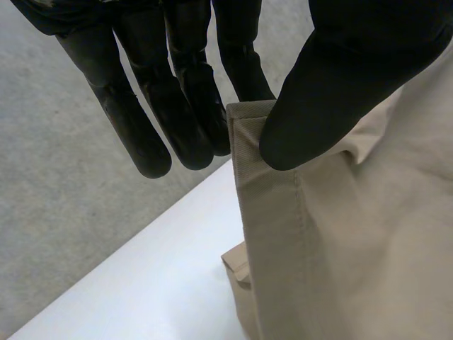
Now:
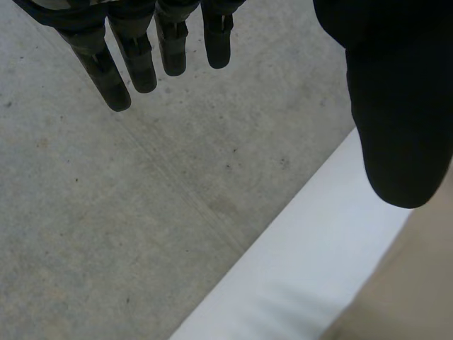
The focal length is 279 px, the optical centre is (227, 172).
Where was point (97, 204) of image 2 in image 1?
[73, 135]
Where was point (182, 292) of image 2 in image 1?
[137, 214]
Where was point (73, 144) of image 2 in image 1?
[54, 79]
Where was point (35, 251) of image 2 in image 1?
[17, 166]
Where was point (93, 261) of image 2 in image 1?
[67, 181]
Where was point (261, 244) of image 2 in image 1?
[204, 187]
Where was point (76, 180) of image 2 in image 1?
[56, 112]
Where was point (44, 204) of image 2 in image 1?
[27, 128]
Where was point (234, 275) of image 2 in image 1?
[179, 206]
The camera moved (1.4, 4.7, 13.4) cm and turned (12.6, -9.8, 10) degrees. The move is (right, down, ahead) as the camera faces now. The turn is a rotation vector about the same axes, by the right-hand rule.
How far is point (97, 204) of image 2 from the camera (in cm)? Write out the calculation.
In image 1: (73, 135)
Lens distortion: small
With the camera's turn undone = (73, 135) rotated by (-12.6, 9.8, -10) degrees = (131, 218)
Parallax in x = 131 − 97 = 34 px
Pixels from centre = 131 − 227 = -96 px
Depth = (focal length × move right − pixels from centre × move ahead) / parallax = (279 × 1.4 − (-96) × 13.4) / 34 = (390.6 − (-1286.4)) / 34 = 1677 / 34 = 49.3 cm
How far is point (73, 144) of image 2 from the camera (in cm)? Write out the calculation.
In image 1: (54, 79)
Lens distortion: small
With the camera's turn undone = (54, 79) rotated by (-12.6, 9.8, -10) degrees = (112, 172)
Parallax in x = 112 − 73 = 39 px
Pixels from centre = 112 − 227 = -115 px
Depth = (focal length × move right − pixels from centre × move ahead) / parallax = (279 × 1.4 − (-115) × 13.4) / 39 = (390.6 − (-1541)) / 39 = 1931.6 / 39 = 49.5 cm
